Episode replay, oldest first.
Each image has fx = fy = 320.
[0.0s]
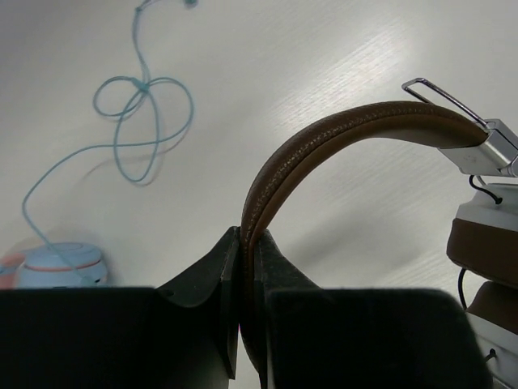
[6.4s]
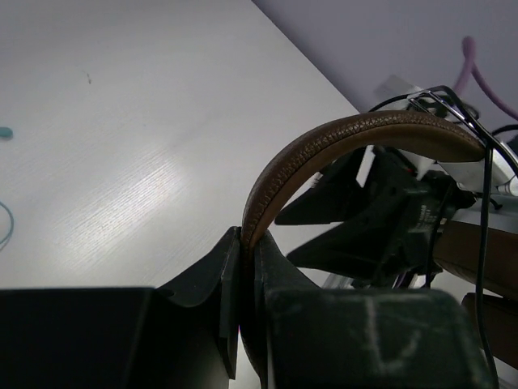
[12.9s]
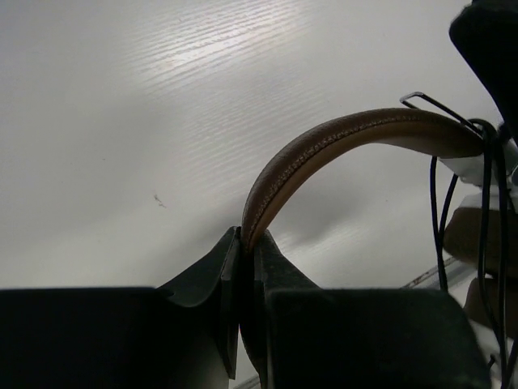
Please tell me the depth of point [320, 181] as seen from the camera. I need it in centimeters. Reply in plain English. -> About 28.9 cm from the camera.
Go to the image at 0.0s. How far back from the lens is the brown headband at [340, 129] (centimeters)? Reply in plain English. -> Its depth is about 12.1 cm.
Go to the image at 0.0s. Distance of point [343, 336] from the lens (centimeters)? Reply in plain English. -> The camera is 3.1 cm from point [343, 336].
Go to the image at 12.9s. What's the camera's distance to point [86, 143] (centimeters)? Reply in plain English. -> Somewhere near 23.4 cm.
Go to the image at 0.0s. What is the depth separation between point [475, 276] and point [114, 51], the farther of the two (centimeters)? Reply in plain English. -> By about 6.0 cm.
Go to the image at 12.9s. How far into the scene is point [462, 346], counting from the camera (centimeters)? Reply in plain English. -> Point [462, 346] sits about 3.1 cm away.
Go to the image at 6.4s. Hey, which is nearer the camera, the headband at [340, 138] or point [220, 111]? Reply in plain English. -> The headband at [340, 138] is nearer.
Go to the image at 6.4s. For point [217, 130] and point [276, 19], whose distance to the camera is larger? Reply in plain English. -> Point [276, 19] lies farther out.
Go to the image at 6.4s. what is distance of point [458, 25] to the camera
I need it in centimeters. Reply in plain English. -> Approximately 56.4 cm.
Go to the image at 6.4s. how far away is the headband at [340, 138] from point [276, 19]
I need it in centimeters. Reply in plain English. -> Somewhere around 75.6 cm.
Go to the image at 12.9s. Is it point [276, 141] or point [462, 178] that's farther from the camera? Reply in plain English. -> That's point [276, 141].
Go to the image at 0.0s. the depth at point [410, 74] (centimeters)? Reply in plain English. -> Roughly 31.2 cm from the viewpoint.
